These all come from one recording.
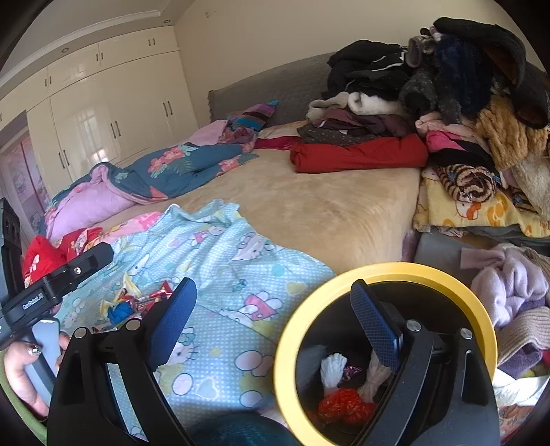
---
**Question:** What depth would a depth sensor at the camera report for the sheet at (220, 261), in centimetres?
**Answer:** Roughly 39.2cm

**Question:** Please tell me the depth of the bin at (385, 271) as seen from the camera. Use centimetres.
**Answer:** Roughly 26.1cm

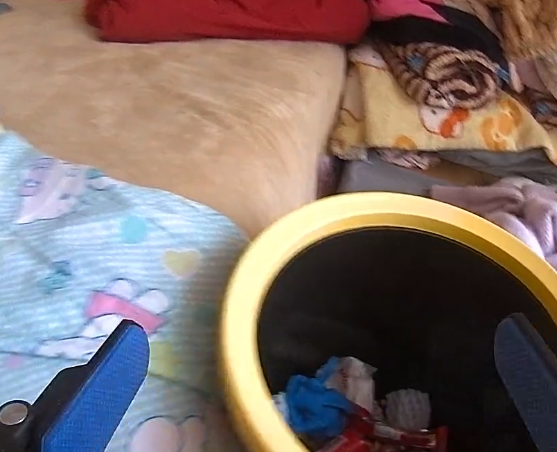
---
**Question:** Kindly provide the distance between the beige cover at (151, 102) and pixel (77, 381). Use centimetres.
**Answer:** Roughly 46.3cm

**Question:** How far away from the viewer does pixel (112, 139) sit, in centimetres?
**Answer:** Roughly 41.6cm

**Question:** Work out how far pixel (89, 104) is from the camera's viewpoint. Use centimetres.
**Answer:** Roughly 47.1cm

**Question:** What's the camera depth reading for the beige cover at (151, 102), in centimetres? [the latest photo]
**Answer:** Roughly 49.1cm

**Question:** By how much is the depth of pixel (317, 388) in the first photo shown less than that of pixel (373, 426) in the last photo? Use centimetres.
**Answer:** 8.8cm

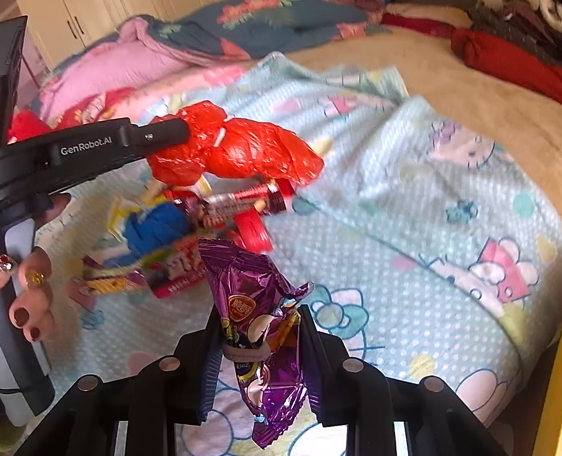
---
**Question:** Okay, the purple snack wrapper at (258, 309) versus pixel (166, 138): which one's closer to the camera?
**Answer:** The purple snack wrapper at (258, 309)

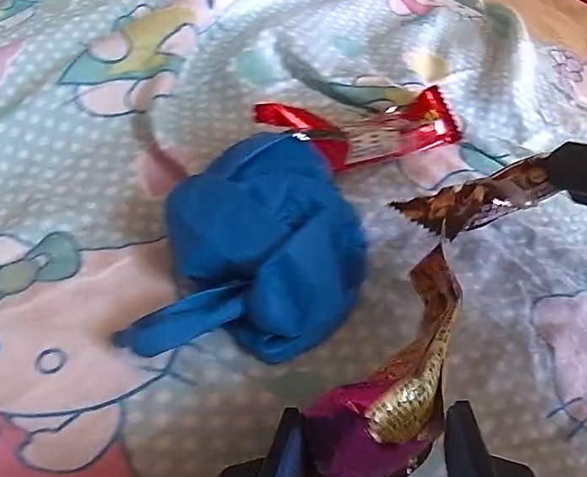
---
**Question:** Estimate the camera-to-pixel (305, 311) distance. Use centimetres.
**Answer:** Roughly 13.8cm

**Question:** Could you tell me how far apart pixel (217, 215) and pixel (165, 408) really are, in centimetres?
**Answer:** Roughly 5.4cm

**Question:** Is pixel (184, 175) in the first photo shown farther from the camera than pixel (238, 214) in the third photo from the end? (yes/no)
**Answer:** Yes

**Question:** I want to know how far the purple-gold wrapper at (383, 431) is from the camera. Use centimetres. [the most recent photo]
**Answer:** Roughly 10.3cm

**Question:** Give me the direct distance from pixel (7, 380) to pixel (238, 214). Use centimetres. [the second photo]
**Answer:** Roughly 23.8cm

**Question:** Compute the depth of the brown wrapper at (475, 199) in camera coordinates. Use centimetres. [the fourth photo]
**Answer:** Roughly 16.2cm

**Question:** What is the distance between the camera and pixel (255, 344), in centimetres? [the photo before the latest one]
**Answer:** Roughly 9.3cm

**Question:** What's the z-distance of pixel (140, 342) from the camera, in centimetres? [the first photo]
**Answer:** Roughly 6.3cm

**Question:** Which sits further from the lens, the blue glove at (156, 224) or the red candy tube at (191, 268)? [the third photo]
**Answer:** The blue glove

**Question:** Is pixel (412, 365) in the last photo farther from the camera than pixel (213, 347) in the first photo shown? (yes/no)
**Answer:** No

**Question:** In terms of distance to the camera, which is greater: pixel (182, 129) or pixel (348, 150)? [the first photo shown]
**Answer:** Pixel (182, 129)

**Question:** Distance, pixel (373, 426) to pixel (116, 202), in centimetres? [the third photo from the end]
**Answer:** Roughly 31.5cm

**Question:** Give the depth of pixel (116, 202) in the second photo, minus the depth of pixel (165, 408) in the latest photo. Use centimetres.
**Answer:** 17.7cm

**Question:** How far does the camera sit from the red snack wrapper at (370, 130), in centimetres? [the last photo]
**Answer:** Roughly 19.6cm

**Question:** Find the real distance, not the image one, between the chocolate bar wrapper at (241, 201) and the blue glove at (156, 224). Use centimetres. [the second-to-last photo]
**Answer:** Roughly 7.2cm

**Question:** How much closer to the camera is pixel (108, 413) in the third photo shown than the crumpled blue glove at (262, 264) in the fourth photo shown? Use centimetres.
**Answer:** 8.4cm

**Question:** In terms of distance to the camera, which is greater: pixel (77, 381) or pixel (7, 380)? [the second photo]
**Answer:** Pixel (7, 380)

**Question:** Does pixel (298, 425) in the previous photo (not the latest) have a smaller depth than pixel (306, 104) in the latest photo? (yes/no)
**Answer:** Yes

